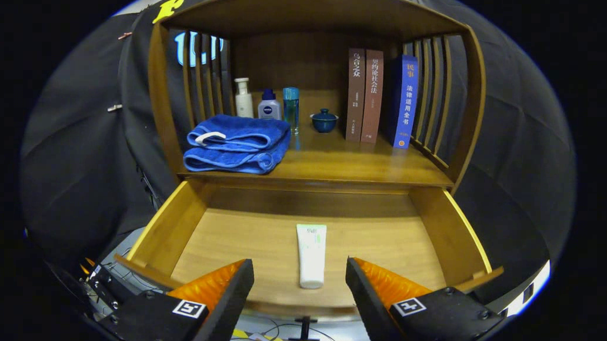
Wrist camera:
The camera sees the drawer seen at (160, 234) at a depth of 9 inches.
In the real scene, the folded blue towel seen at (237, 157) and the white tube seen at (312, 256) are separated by 9 inches, point to point.
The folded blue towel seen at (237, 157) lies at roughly 12 inches from the camera.
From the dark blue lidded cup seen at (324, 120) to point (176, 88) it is 35 inches.
